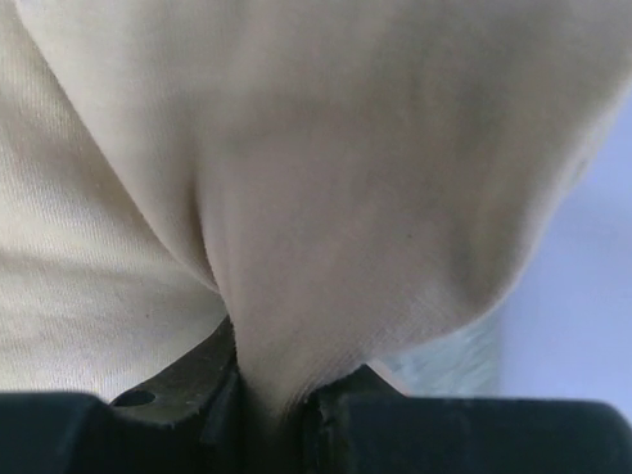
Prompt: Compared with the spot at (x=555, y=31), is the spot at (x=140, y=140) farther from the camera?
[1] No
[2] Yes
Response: [1]

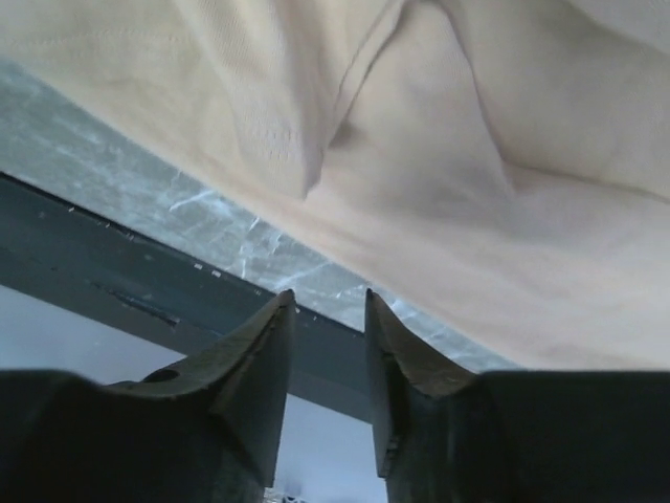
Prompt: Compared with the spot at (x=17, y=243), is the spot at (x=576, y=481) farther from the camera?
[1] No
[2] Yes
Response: [1]

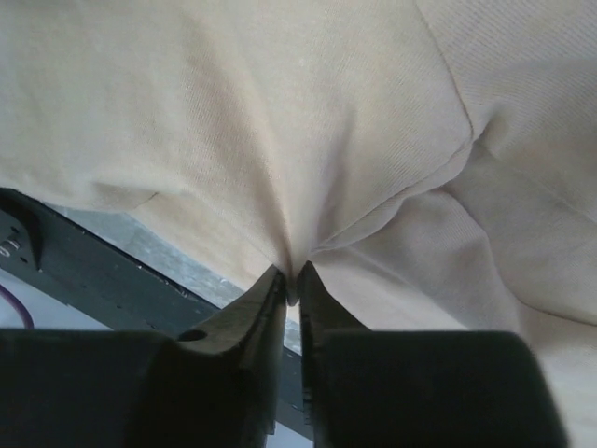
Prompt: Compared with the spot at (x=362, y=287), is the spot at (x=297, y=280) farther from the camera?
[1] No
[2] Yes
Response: [1]

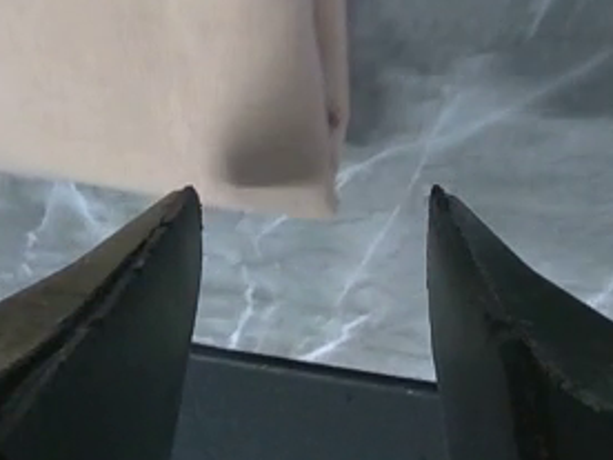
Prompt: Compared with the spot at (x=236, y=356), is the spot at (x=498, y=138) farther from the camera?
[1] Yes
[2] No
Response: [2]

